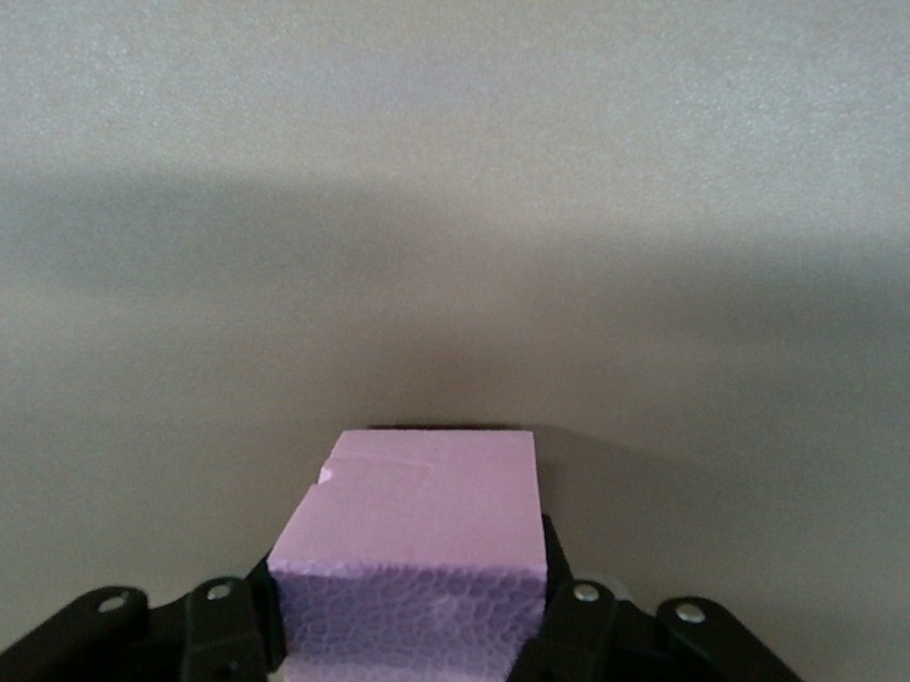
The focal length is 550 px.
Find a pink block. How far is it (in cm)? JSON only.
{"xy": [408, 557], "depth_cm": 11.2}
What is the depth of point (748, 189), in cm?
15.1
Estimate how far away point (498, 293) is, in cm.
16.2
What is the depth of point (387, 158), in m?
0.152
